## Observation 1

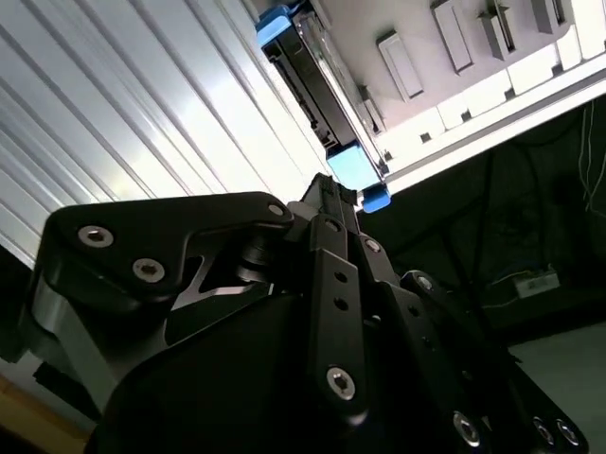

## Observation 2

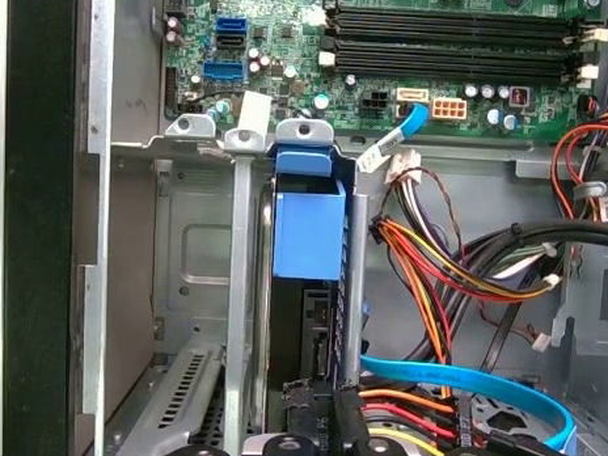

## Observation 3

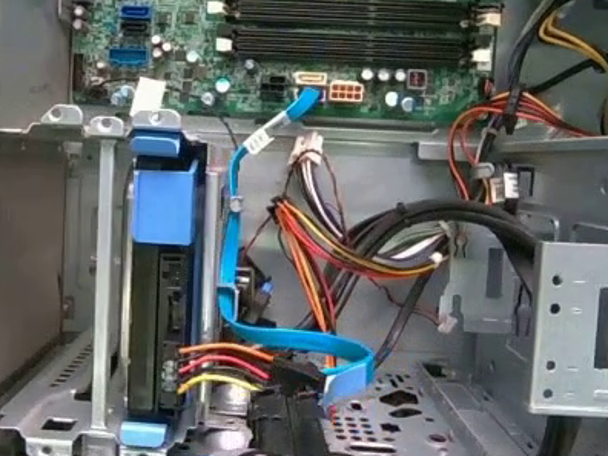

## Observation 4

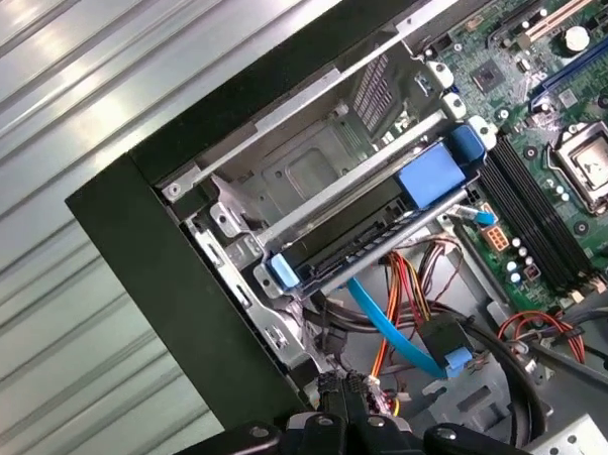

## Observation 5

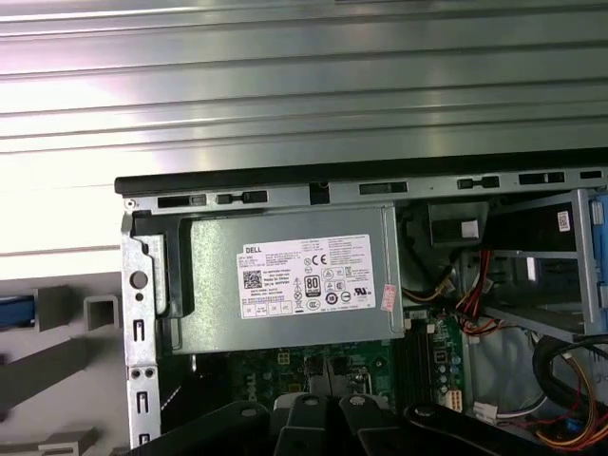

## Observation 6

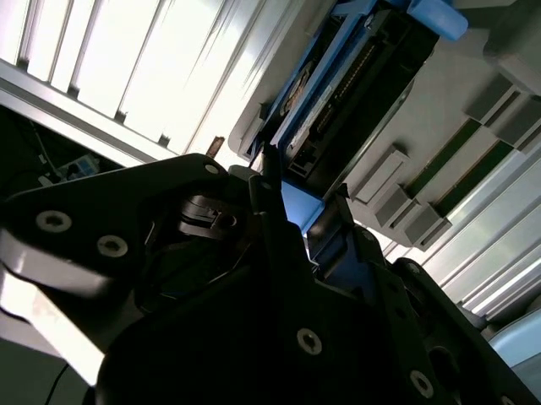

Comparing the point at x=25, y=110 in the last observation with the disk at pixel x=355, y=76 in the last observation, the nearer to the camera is the disk at pixel x=355, y=76 in the last observation.
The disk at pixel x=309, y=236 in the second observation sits 15.9 centimeters from the camera.
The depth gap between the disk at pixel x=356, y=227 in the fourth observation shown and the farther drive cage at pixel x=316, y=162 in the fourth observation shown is 15.2 centimeters.
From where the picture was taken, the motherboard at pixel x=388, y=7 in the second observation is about 28.7 centimeters away.
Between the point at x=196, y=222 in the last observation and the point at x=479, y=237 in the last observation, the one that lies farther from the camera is the point at x=479, y=237 in the last observation.
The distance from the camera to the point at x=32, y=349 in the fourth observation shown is 34.9 centimeters.
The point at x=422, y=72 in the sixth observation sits 24.6 centimeters from the camera.
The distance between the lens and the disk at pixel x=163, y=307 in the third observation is 22.3 centimeters.
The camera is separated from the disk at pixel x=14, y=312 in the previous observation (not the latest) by 30.2 centimeters.
